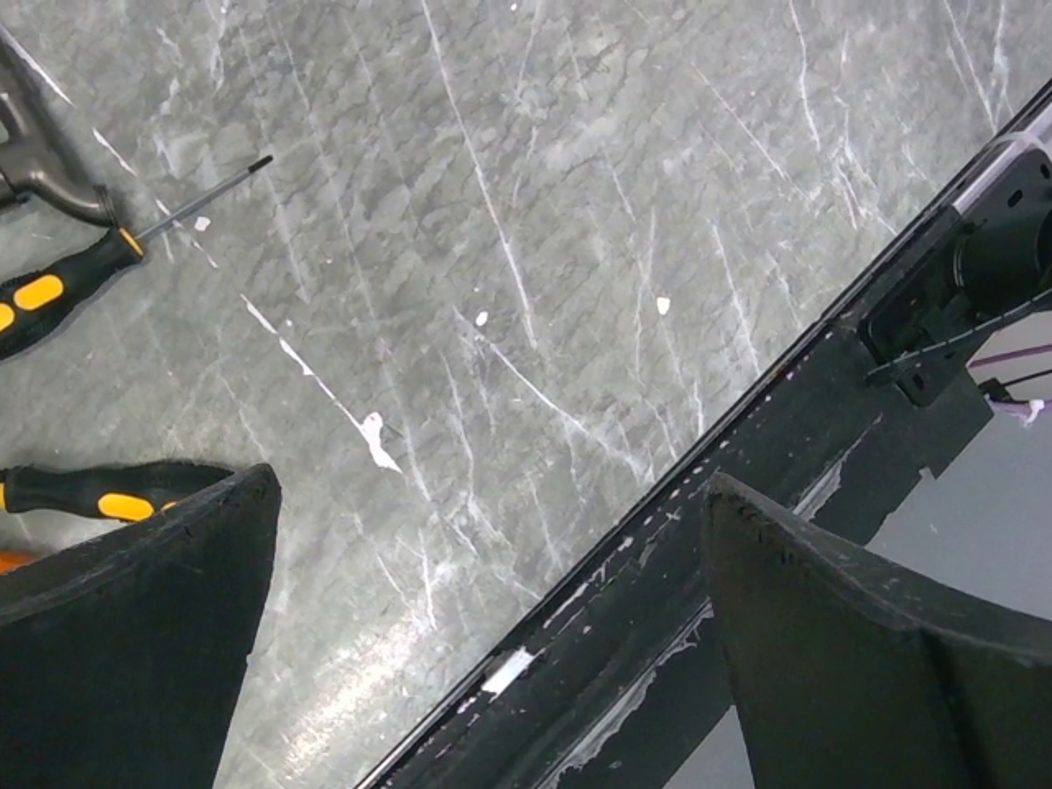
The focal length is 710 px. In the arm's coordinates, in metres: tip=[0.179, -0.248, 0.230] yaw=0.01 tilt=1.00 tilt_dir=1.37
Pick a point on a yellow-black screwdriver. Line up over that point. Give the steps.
Yellow-black screwdriver: at (20, 311)
Where the gripper would land: (374, 466)
Offset right in the image ≈ -0.150 m
Offset up in the image ≈ 0.064 m
Image right, in the arm's axes = (cos(yaw), sin(yaw)) = (cos(0.01), sin(0.01)) = (1.000, 0.010)
Image up, in the arm's axes = (-sin(yaw), cos(yaw)) = (-0.010, 1.000)
Move = offset right * image right + offset up * image up = -0.150 * (1.000, 0.010) + 0.064 * (-0.010, 1.000) = (-0.151, 0.062) m
Target = tip + move = (0.179, -0.248) + (-0.151, 0.062) = (0.028, -0.186) m
Length of the move = sqrt((-0.151)^2 + 0.062^2) = 0.163 m
Lined up before the move (within 0.02 m)? 0.163 >= 0.02, so no
